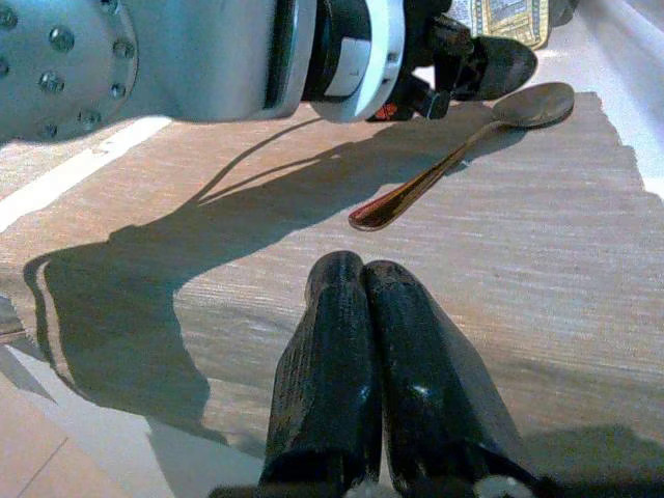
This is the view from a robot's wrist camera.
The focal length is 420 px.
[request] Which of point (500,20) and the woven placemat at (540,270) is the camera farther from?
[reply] Point (500,20).
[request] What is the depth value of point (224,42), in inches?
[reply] Around 5.0 in.
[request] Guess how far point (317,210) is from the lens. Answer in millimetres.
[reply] Around 207 mm.
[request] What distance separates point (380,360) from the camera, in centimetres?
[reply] Around 6.7 cm.
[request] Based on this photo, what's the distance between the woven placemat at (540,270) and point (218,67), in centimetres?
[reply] Around 12.9 cm.
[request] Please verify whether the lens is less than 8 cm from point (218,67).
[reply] No.
